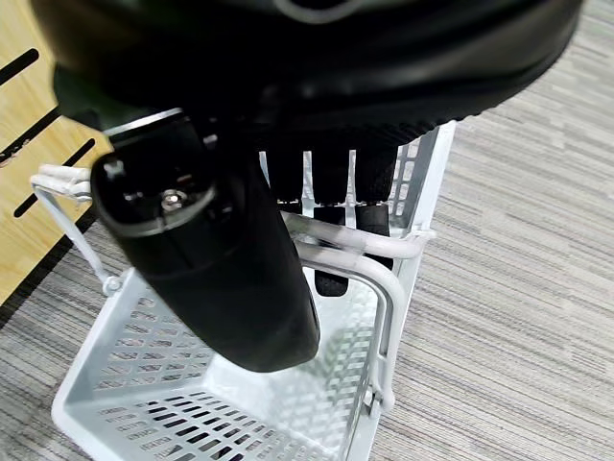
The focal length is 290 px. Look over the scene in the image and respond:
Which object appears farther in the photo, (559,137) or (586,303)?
(559,137)

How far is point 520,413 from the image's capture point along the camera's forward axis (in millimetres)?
586

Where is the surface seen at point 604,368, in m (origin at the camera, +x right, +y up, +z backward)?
(0.678, -0.291, -0.642)

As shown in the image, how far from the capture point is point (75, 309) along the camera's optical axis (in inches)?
24.34

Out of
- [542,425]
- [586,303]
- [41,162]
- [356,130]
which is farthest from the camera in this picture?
[586,303]

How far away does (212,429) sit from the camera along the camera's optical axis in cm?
30.1

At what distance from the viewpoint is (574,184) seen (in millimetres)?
929

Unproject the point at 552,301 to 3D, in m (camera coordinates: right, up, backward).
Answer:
(0.613, -0.151, -0.718)

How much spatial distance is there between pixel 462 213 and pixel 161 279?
36.03 inches

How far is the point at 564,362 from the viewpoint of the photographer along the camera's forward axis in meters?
0.643

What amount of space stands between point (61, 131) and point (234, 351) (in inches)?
24.37

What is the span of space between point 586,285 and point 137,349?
39.77 inches

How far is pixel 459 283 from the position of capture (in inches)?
28.40

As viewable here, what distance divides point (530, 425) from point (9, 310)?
110.2 cm

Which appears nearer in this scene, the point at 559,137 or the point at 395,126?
the point at 395,126

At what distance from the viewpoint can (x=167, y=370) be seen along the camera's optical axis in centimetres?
33.6

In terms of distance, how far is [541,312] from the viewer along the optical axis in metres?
0.699

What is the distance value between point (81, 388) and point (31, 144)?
42.6 centimetres

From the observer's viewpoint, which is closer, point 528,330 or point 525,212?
point 528,330

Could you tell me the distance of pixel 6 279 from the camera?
489mm

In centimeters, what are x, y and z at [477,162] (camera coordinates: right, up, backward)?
(55.8, 25.4, -94.4)

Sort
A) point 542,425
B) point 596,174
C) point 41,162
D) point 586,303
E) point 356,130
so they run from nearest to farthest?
point 356,130 < point 41,162 < point 542,425 < point 586,303 < point 596,174
